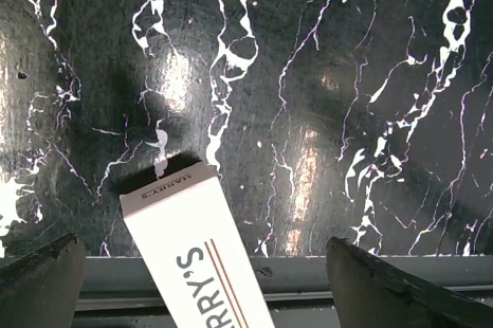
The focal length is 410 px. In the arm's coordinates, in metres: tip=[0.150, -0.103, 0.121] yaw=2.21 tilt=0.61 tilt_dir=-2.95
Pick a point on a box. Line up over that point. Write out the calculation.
Box: at (180, 221)
Where the gripper would land: (155, 167)
Gap right in the picture ≈ 0.008 m
Gap up in the picture ≈ -0.023 m
Picture right, in the arm's axes = (cos(yaw), sin(yaw)) = (cos(2.21), sin(2.21)) = (-0.597, 0.803)
Picture up, in the arm's axes = (-sin(yaw), cos(yaw)) = (-0.803, -0.597)
Move = gap right × picture right + gap up × picture up = 0.008 × (-0.597, 0.803) + (-0.023) × (-0.803, -0.597) = (0.014, 0.020) m
Goal = tip + move = (0.150, -0.103) + (0.014, 0.020) = (0.164, -0.083) m
Length of the move = √(0.014² + 0.020²) = 0.024 m
Lined up before moving (within 0.02 m)? 0.024 ≥ 0.02, so no
